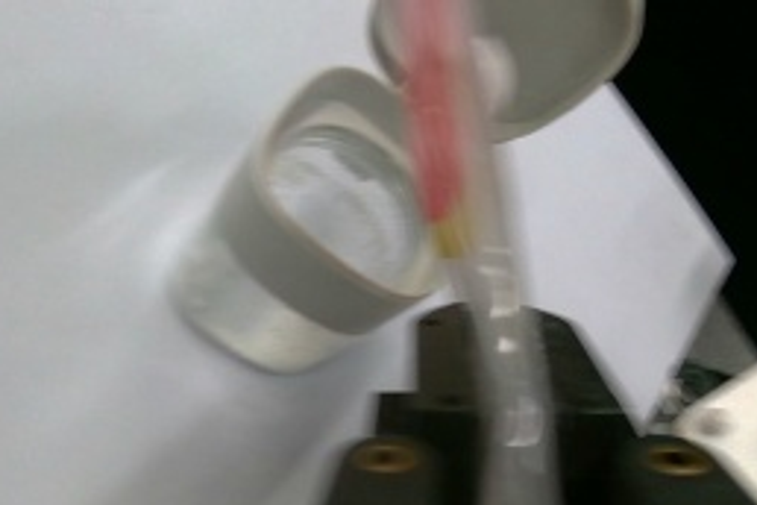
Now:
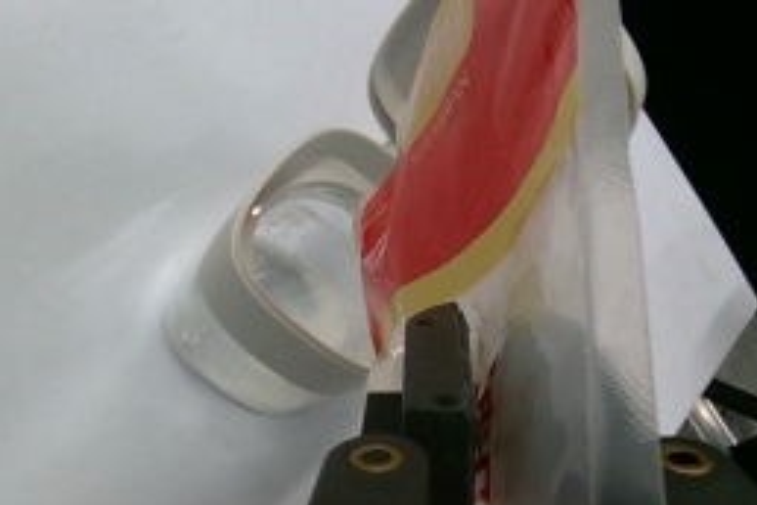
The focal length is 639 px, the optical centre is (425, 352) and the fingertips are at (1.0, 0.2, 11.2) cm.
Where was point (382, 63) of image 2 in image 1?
[383, 0]
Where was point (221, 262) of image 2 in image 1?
[243, 194]
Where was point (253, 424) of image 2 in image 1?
[271, 386]
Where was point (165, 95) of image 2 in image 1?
[151, 66]
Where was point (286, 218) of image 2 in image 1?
[285, 178]
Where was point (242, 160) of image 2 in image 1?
[232, 127]
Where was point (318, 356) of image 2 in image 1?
[349, 286]
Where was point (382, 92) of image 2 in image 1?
[384, 29]
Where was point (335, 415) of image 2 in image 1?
[364, 359]
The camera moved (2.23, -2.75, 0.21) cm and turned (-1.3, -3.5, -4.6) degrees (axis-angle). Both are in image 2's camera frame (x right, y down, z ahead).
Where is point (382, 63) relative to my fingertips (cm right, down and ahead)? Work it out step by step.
Match in image 1: (383, 0)
Lens distortion: small
Without the rotation = (383, 0) rotated by (1.3, 3.5, 4.6) degrees = (451, -20)
Parallax in y = -20 - 63 = -83 px
Pixels from centre = -20 - 352 = -372 px
Depth = (focal length * move down - pixels from centre * move ahead) / parallax = (639 * (-2.75) - (-372) * 0.21) / (-83) = (-1757.25 - (-78.12)) / (-83) = -1679.13 / (-83) = 20.2 cm
Right of the camera = (x - centre x) * depth / focal length = (382 - 425) * 20.2 / 639 = -1.4 cm
Down from the camera = (y - centre y) * depth / focal length = (63 - 352) * 20.2 / 639 = -9.1 cm
Offset = (right, down, depth) - fingertips = (-1.4, -9.1, 20.2) - (1.0, 0.2, 11.2) = (-2.4, -9.3, 9.0) cm
Between the fingers? no
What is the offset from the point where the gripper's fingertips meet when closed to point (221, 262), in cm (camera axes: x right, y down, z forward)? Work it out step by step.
Match in image 1: (243, 194)
Lens distortion: small
Without the rotation = (243, 194) rotated by (1.3, 3.5, 4.6) degrees = (297, 169)
Parallax in y = 169 - 262 = -93 px
Pixels from centre = 169 - 352 = -183 px
Depth = (focal length * move down - pixels from centre * move ahead) / parallax = (639 * (-2.75) - (-183) * 0.21) / (-93) = (-1757.25 - (-38.43)) / (-93) = -1718.82 / (-93) = 18.5 cm
Right of the camera = (x - centre x) * depth / focal length = (221 - 425) * 18.5 / 639 = -5.9 cm
Down from the camera = (y - centre y) * depth / focal length = (262 - 352) * 18.5 / 639 = -2.6 cm
Offset = (right, down, depth) - fingertips = (-5.9, -2.6, 18.5) - (1.0, 0.2, 11.2) = (-6.9, -2.8, 7.3) cm
Between the fingers? no
